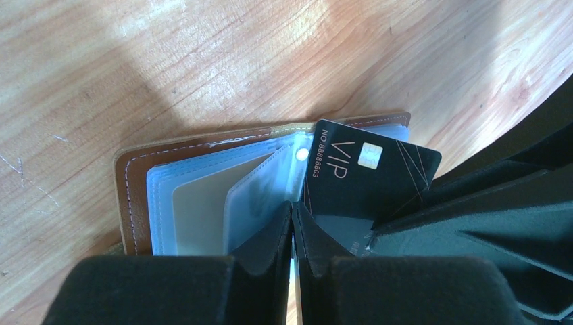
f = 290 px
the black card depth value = 0.13 m
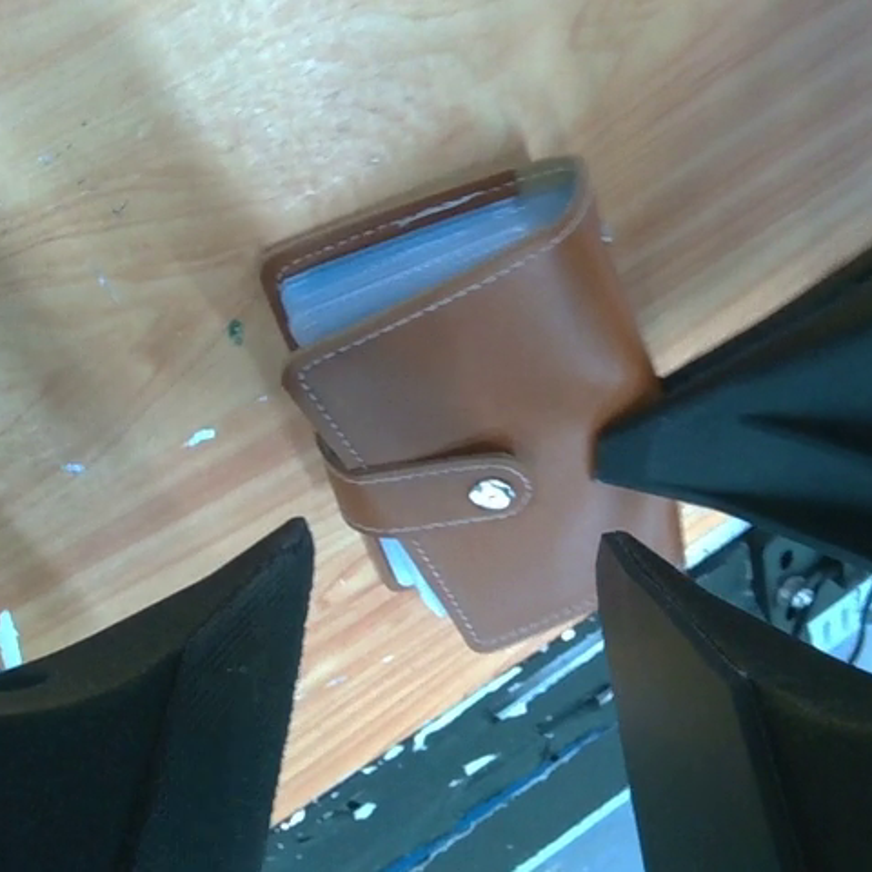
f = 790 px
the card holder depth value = 0.16 m
